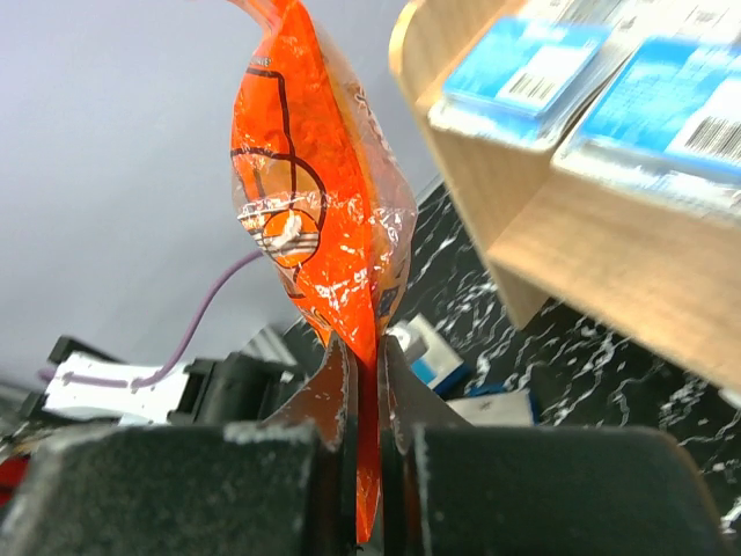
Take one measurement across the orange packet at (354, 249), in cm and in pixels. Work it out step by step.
Real size ≈ 4.1 cm
Edge pixels: (280, 277), (413, 228)
Size in the image = √((413 - 280)² + (277 - 228)²) = 142 px
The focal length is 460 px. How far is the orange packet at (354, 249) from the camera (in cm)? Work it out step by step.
Depth = focal length · real size / size in the image = 460 · 4.1 / 142 = 13.3 cm
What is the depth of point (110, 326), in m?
0.716
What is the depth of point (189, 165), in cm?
65.1
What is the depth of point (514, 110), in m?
0.262
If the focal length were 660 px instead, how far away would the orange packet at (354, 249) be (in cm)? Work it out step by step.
Depth = focal length · real size / size in the image = 660 · 4.1 / 142 = 19.1 cm
